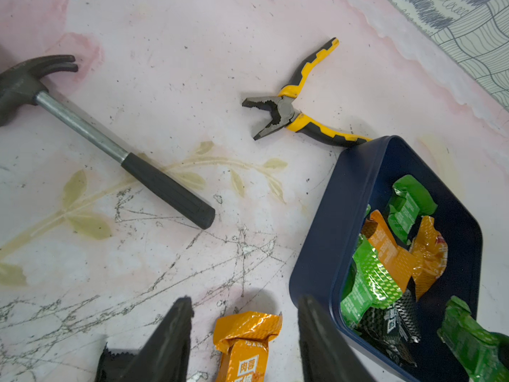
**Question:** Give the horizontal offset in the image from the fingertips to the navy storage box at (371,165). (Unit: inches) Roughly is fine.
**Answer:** 5 in to the right

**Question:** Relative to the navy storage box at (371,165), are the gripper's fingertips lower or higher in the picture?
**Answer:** lower

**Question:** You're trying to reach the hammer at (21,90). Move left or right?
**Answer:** left

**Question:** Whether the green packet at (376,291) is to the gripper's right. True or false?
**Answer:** true

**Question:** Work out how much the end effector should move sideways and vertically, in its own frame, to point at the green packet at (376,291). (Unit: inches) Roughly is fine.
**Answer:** 5 in to the right; 4 in down

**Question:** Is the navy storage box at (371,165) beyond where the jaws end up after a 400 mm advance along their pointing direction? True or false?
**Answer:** false

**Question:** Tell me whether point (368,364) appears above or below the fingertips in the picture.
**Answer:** below

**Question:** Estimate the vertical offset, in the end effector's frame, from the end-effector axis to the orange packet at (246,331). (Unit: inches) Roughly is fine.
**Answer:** 4 in down

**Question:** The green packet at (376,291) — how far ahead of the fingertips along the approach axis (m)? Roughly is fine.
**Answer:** 0.08 m

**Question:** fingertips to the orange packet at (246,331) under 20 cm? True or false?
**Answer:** true

